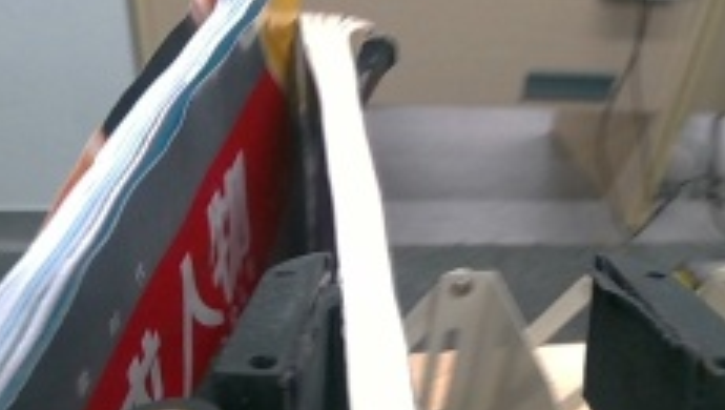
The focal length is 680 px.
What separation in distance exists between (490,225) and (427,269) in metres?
0.28

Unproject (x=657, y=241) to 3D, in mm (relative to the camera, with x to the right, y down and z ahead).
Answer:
(790, 97, 1791)

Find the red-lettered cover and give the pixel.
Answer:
(181, 307)

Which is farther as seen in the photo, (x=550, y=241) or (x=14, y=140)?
(x=550, y=241)

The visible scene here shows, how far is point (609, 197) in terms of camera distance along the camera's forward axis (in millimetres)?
1856

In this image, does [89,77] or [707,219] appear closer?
[89,77]

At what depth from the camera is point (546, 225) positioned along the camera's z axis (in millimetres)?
1809

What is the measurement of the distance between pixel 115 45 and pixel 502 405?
1285mm

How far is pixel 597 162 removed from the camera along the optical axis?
184.1 cm

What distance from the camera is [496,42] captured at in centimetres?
148.1

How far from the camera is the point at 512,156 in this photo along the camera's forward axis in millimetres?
2129

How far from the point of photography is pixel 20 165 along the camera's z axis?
4.898ft

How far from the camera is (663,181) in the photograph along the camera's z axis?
187.4 cm

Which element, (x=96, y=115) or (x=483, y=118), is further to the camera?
(x=483, y=118)

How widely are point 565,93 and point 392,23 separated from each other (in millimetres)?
443

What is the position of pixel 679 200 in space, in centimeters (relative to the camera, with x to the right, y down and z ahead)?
(92.2, -1.3, 195.3)

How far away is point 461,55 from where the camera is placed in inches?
58.49

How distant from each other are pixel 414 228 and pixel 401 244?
0.276 feet
